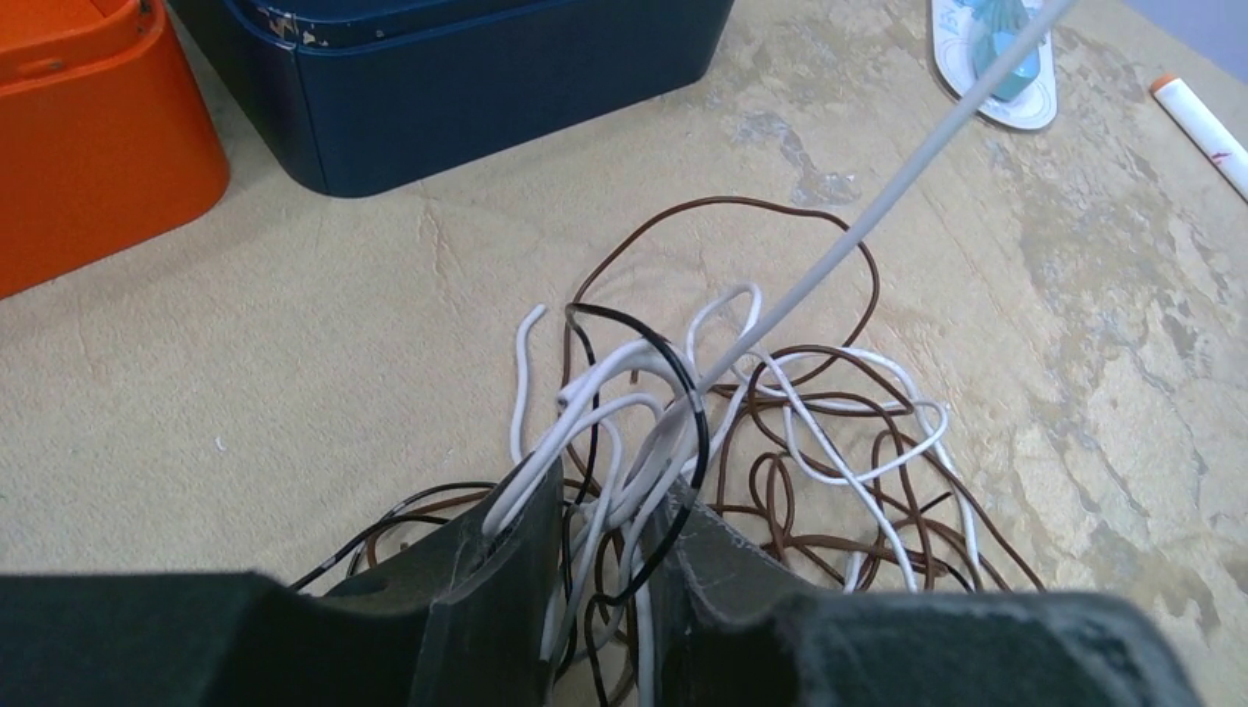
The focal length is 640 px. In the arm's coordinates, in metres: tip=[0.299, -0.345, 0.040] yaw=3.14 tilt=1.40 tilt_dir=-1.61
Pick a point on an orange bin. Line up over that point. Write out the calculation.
Orange bin: pixel (115, 170)
Going straight down, the gripper lands at: (587, 492)
Error right in the picture ≈ -0.126 m
Error up in the picture ≈ 0.066 m
Picture right, in the arm's axes = (cos(yaw), sin(yaw)) = (cos(3.14), sin(3.14)) = (-1.000, 0.002)
Picture up, in the arm's axes = (-sin(yaw), cos(yaw)) = (-0.002, -1.000)
Move = error right × picture right + error up × picture up = -0.126 × (-1.000, 0.002) + 0.066 × (-0.002, -1.000) = (0.126, -0.066) m
New position = tip + move = (0.299, -0.345) + (0.126, -0.066) = (0.425, -0.411) m
Distance to move = √(0.126² + (-0.066)²) = 0.142 m
Lined up before the move (within 0.02 m)? 0.142 ≥ 0.02, so no
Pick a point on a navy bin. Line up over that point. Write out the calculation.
Navy bin: pixel (387, 89)
Going straight down, the gripper lands at: (587, 492)
Error right in the picture ≈ -0.066 m
Error up in the picture ≈ 0.097 m
Picture right, in the arm's axes = (cos(yaw), sin(yaw)) = (cos(3.14), sin(3.14)) = (-1.000, 0.002)
Picture up, in the arm's axes = (-sin(yaw), cos(yaw)) = (-0.002, -1.000)
Move = error right × picture right + error up × picture up = -0.066 × (-1.000, 0.002) + 0.097 × (-0.002, -1.000) = (0.066, -0.097) m
New position = tip + move = (0.299, -0.345) + (0.066, -0.097) = (0.365, -0.442) m
Distance to move = √(0.066² + (-0.097)²) = 0.117 m
Lined up before the move (within 0.02 m)? 0.117 ≥ 0.02, so no
